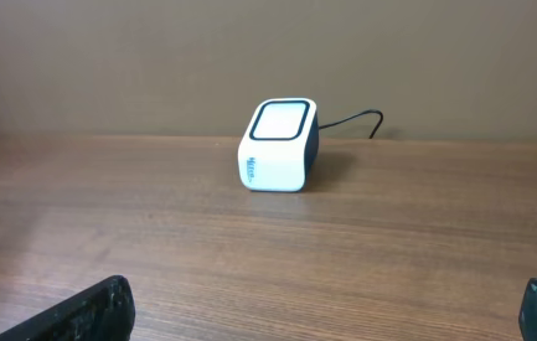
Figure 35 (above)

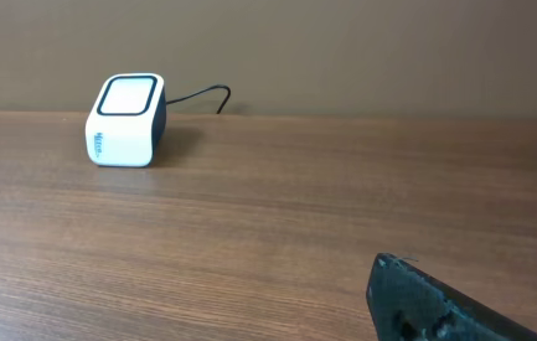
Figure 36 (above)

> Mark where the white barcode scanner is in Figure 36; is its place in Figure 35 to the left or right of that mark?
Right.
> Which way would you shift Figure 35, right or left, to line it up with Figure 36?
Left.
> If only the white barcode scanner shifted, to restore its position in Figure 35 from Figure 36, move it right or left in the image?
Right.
